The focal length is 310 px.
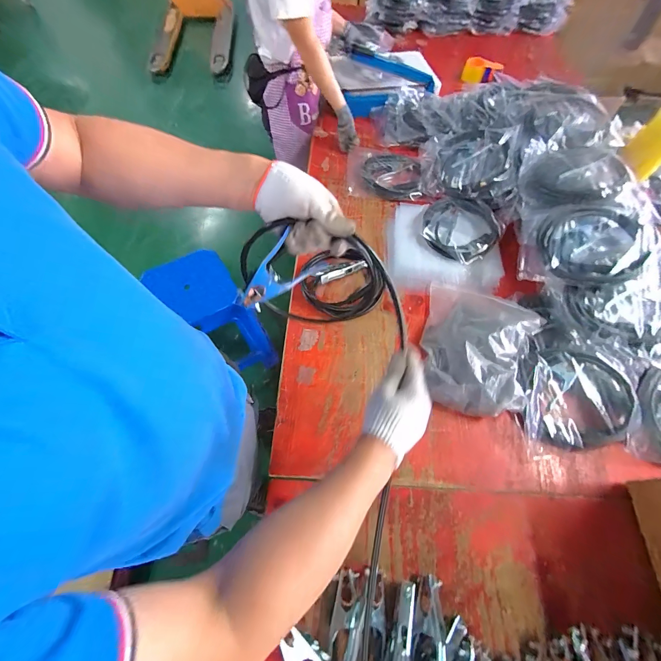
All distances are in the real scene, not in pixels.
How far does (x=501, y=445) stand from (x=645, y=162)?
1.044 m

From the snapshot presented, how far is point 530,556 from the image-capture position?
59.6 cm

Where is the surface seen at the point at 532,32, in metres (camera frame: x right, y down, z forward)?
(1.062, -1.571, 1.626)

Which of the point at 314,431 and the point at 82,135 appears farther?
the point at 314,431

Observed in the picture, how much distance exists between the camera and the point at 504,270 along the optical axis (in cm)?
91.2

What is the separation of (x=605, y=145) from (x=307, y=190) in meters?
1.117

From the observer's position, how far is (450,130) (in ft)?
3.551

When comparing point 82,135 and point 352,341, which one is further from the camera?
point 352,341

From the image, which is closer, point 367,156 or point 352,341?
point 352,341

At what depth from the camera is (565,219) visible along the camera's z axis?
2.611ft

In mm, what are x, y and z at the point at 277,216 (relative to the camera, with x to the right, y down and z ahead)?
(-72, -156, 421)

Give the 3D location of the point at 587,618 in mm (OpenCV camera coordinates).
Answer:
(436, 488, 524)

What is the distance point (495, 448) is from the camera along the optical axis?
0.674 m

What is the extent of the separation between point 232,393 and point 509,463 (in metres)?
0.598

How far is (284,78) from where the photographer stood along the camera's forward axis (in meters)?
1.085

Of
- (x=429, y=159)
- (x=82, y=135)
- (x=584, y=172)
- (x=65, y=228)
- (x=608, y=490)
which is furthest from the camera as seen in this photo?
(x=429, y=159)

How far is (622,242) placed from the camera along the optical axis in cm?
79.0

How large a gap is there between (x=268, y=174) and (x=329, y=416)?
50.4 centimetres

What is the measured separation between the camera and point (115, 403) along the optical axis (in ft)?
0.819

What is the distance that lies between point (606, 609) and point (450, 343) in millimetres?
522

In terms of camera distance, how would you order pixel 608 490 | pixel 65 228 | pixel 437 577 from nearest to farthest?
pixel 65 228, pixel 437 577, pixel 608 490

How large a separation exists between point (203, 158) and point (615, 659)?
966 mm

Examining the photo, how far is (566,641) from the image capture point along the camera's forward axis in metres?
0.490
